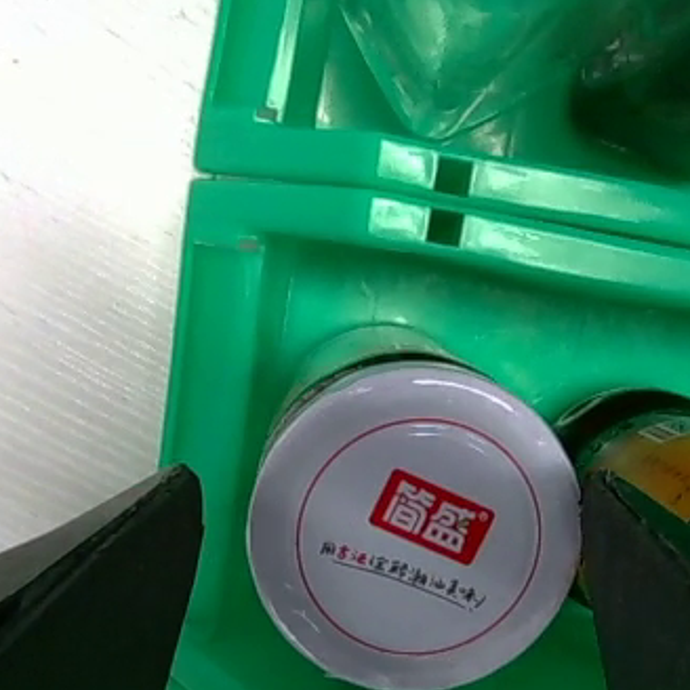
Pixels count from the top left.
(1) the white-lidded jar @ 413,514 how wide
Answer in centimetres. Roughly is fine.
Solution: 6 cm
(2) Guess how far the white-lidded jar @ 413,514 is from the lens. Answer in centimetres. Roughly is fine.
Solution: 15 cm
